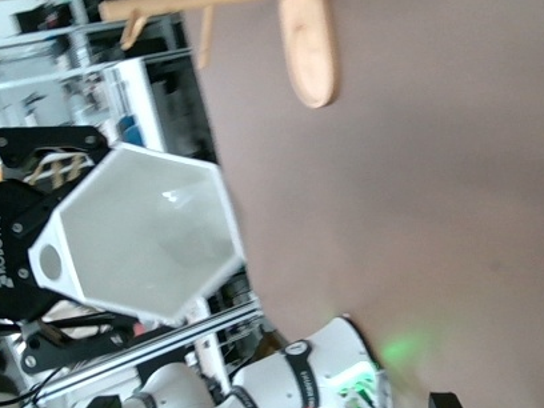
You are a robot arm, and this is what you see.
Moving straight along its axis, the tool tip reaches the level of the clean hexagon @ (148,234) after 2.7 in.
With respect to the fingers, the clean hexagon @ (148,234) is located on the left.
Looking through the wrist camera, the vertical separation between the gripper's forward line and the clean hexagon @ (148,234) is 1.7 in up.
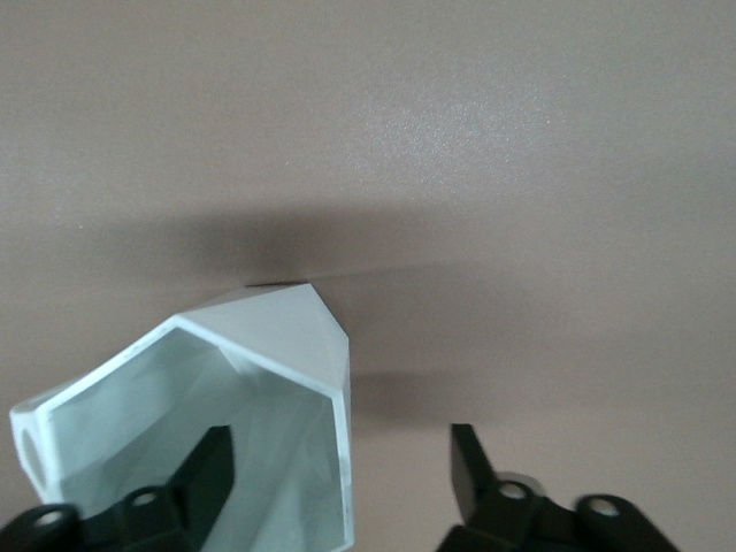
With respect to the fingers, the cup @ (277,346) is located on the left.
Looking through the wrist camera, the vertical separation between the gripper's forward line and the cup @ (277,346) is 1.7 in up.
